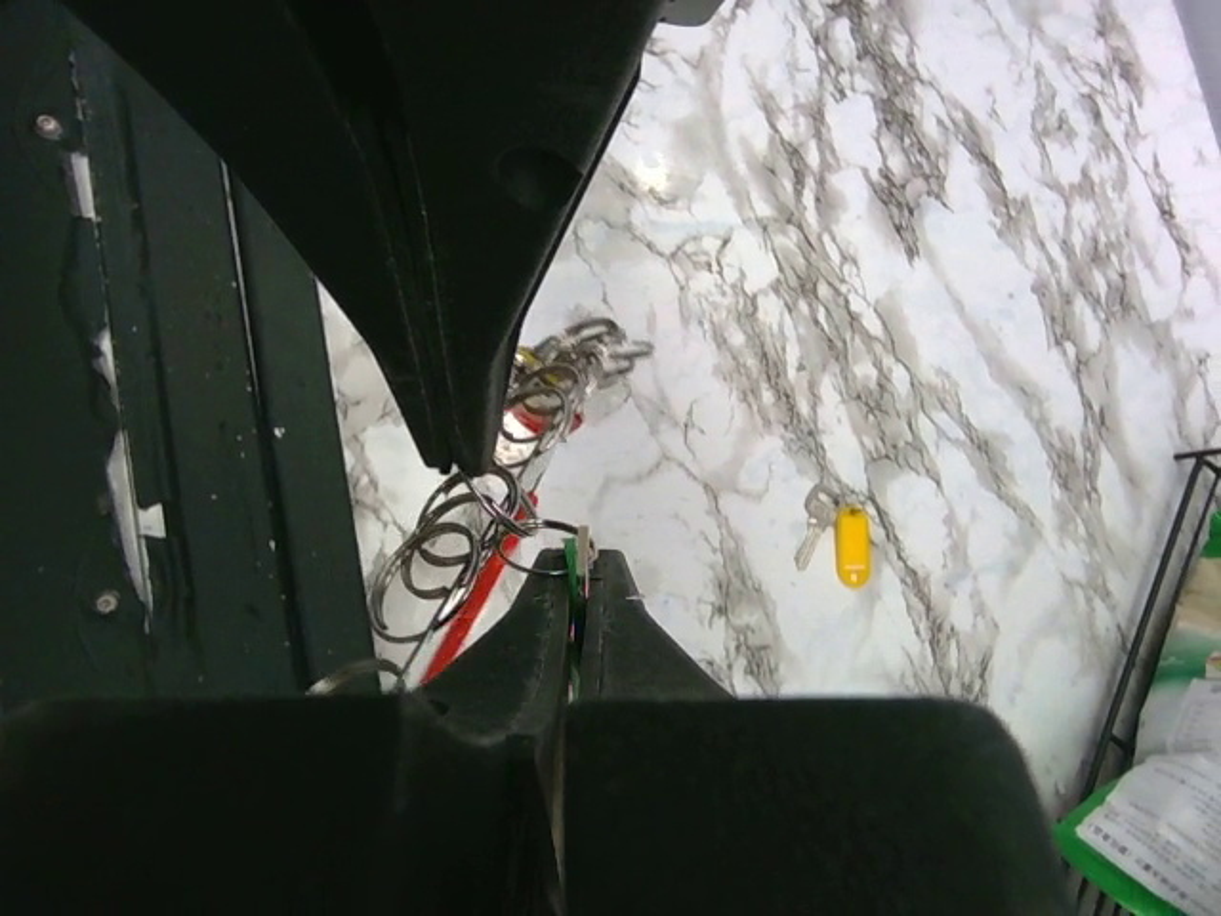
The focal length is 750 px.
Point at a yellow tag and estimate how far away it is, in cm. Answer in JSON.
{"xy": [849, 523], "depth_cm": 45.2}
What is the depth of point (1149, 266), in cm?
56.4
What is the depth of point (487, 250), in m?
0.084
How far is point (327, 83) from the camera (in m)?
0.062
